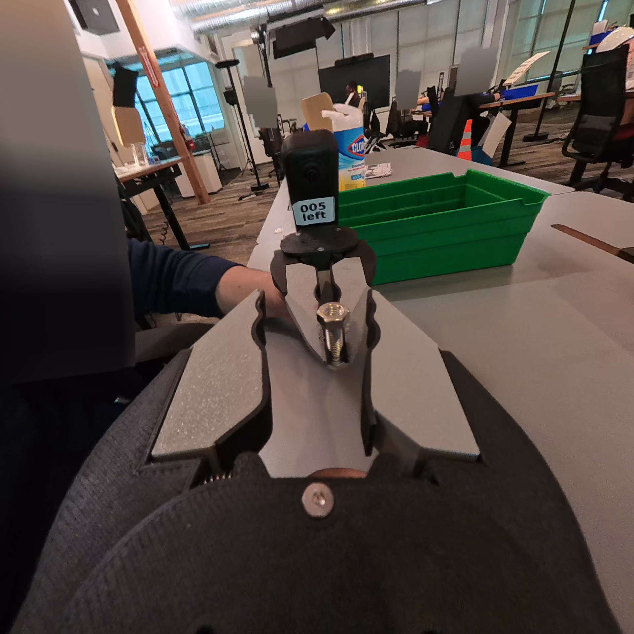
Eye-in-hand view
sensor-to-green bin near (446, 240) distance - 37.1 cm.
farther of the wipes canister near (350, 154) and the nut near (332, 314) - The wipes canister.
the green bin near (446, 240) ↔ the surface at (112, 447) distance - 40.8 cm.
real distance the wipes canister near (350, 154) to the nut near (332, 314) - 73.7 cm.
